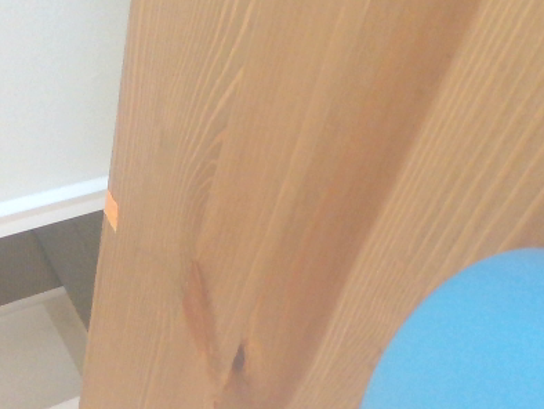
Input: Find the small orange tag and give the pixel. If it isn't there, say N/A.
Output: (113,210)
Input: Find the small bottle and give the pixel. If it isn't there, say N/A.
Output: N/A
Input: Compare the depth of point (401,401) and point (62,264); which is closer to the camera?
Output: Point (401,401).
